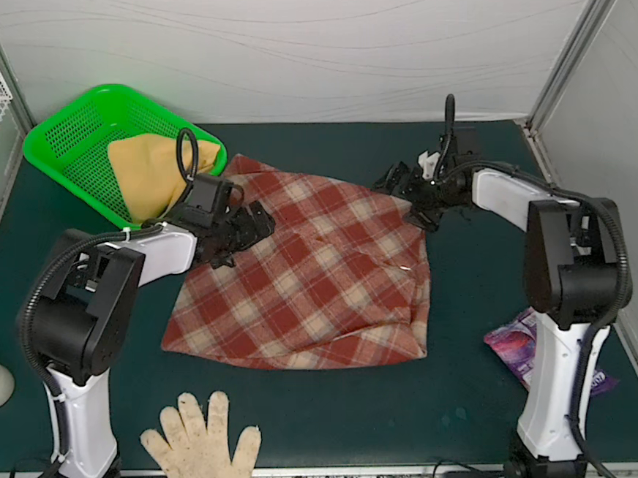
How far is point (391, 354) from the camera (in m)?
0.856
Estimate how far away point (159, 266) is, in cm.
64.1
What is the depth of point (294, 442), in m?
0.815
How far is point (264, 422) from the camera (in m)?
0.823
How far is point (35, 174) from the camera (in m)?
1.041
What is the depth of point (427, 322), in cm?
90.9
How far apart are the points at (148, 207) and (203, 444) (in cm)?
42.0
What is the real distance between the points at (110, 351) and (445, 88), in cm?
94.8
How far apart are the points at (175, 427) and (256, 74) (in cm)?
70.3
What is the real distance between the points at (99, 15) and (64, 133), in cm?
26.3
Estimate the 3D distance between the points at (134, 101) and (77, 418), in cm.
74.9
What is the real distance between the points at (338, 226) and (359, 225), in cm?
4.3
